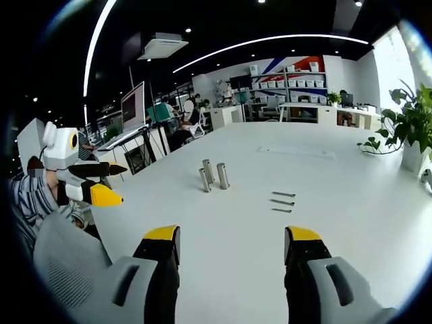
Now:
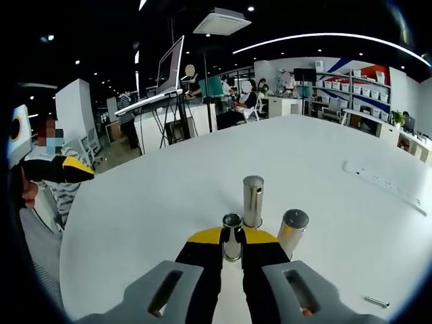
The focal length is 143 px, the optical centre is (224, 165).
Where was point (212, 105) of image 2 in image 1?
[162, 129]
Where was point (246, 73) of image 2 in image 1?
[185, 89]
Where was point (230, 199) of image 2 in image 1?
[198, 177]
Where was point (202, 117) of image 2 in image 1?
[155, 141]
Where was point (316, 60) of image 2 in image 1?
[250, 65]
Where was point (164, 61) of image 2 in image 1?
[126, 101]
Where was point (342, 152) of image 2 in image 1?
[261, 142]
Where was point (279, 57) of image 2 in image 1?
[215, 69]
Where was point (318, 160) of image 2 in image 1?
[242, 151]
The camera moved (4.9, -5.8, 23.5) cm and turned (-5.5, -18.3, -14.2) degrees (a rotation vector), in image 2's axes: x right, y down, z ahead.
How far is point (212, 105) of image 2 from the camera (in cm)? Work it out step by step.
In image 1: (162, 129)
Lens distortion: too large to triangulate
Estimated depth ≈ 192.2 cm
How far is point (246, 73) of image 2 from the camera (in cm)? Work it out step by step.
In image 1: (185, 89)
Lens distortion: too large to triangulate
Estimated depth ≈ 500.9 cm
